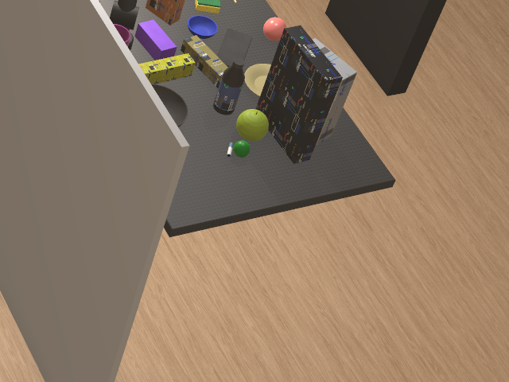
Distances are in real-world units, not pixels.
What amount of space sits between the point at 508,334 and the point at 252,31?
1.459 metres

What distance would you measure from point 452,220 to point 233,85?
1648 mm

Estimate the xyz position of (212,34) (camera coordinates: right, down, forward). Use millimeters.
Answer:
(-112, -420, 3958)

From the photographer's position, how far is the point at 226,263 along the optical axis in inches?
186.11

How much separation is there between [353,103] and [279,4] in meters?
0.571

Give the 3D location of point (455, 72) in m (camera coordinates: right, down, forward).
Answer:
(0.781, -0.462, 5.730)

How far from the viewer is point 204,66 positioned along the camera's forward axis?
386.5cm

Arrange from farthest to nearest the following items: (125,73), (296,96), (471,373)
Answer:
(471,373) → (296,96) → (125,73)

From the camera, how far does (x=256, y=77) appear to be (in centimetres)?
391.8

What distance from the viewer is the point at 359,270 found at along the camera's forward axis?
4.858 metres

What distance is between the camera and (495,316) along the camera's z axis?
4873 millimetres

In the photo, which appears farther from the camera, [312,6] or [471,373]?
[312,6]

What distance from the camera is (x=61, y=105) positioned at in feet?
12.320

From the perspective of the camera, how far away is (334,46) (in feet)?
18.520

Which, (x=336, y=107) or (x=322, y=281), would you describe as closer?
(x=336, y=107)

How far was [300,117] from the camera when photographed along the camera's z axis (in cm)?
365.8

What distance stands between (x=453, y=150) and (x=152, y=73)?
1920 mm
